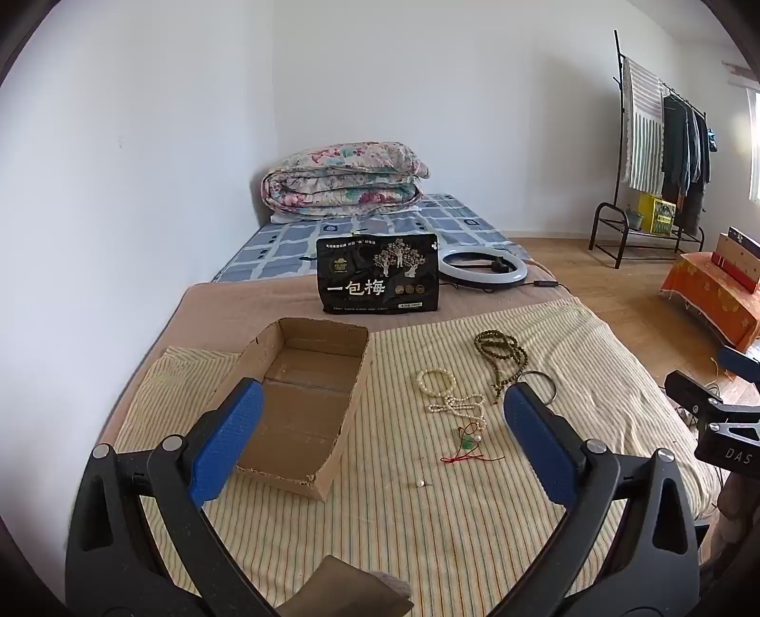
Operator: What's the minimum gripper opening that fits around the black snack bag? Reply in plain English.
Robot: In reality, the black snack bag is 15 cm wide.
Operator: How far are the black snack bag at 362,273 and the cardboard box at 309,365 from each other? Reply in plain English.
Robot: A straight line from the black snack bag at 362,273 to the cardboard box at 309,365 would be 21 cm long.
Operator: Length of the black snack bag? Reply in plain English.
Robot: In real life, the black snack bag is about 23 cm long.
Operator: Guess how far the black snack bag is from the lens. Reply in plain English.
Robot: The distance from the camera to the black snack bag is 56 cm.
